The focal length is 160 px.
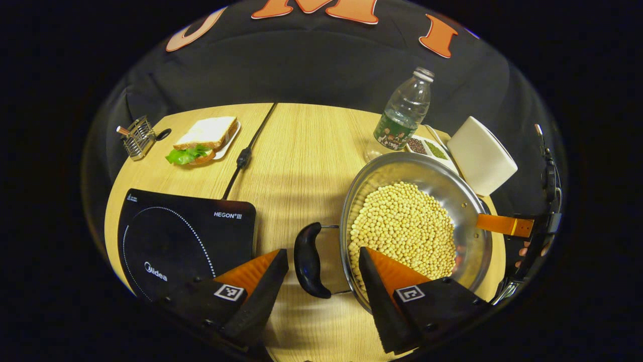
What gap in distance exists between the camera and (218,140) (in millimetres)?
232

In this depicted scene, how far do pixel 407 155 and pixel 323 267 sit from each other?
0.722ft

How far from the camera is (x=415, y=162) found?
22.3 centimetres

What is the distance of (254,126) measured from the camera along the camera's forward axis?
0.322 m

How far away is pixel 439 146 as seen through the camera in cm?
38.1

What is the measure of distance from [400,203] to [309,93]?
0.395 meters

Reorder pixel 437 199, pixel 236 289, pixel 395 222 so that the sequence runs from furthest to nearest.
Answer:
pixel 437 199, pixel 395 222, pixel 236 289

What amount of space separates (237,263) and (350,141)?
332 mm

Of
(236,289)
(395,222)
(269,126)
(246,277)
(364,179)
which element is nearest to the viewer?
(236,289)

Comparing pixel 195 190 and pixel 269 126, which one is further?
pixel 269 126

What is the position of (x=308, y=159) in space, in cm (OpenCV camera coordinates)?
(-2.3, -4.7, 28.9)

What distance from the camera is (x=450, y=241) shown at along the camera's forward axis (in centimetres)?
19.1

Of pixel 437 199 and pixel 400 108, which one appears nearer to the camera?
pixel 400 108

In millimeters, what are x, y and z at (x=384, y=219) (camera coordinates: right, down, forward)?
(89, 60, 209)

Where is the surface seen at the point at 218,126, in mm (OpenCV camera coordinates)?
(-208, -127, 254)

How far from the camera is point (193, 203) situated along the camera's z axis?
144mm

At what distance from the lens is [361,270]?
12.2 centimetres

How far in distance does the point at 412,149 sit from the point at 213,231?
409 millimetres

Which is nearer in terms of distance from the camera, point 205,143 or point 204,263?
point 204,263

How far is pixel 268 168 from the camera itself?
261mm

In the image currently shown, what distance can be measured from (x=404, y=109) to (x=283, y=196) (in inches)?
9.51

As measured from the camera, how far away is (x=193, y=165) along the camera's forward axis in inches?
9.02

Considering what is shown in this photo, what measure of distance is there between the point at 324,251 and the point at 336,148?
22.6cm
